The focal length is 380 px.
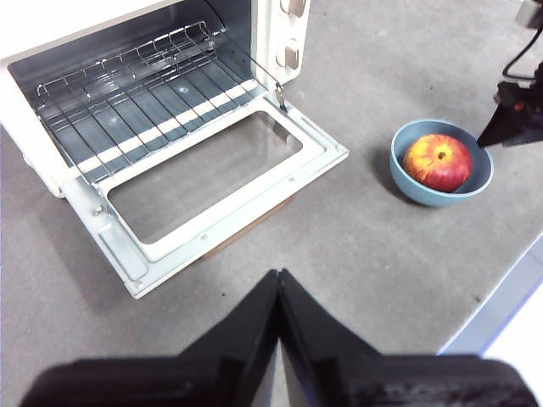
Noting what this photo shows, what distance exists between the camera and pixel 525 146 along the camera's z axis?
55.4 centimetres

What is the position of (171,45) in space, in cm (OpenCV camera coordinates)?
(-16.0, -24.0, 58.5)

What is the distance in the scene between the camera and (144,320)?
0.391m

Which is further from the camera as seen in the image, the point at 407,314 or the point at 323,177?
the point at 323,177

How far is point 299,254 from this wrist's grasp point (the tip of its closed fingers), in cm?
32.0

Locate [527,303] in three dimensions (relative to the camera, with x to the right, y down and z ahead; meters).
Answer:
(0.274, 0.110, 0.425)

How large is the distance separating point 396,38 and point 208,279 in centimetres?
52.8

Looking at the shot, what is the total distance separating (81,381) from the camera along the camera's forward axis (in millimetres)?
54

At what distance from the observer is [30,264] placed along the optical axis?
41.6cm

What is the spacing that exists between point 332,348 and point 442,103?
0.593m

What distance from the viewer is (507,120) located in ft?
1.382

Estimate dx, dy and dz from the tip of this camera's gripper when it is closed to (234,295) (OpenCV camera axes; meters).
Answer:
(-0.047, 0.068, 0.288)

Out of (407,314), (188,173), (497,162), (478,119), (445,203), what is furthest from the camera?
(478,119)

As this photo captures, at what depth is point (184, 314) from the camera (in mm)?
397

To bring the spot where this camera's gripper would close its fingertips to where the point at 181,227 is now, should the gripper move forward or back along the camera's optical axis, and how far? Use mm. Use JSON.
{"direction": "forward", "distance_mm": 286}

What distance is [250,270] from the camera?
42.7cm

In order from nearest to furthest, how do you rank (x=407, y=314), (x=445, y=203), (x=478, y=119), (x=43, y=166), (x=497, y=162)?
(x=43, y=166), (x=407, y=314), (x=445, y=203), (x=497, y=162), (x=478, y=119)

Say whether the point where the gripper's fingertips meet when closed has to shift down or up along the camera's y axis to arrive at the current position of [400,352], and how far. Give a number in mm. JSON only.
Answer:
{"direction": "down", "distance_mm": 119}

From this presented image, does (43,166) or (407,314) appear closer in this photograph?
(43,166)

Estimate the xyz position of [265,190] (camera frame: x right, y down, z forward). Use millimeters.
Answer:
(-14, -16, 439)

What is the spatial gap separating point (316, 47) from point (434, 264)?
40.4 centimetres

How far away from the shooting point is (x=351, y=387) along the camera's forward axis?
52mm

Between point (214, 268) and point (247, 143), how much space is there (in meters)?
0.186

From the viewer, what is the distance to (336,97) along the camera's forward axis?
58.4cm

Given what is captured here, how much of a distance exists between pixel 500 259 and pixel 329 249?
199mm

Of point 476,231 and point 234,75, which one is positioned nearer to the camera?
point 476,231

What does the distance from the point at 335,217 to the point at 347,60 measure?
0.302 meters
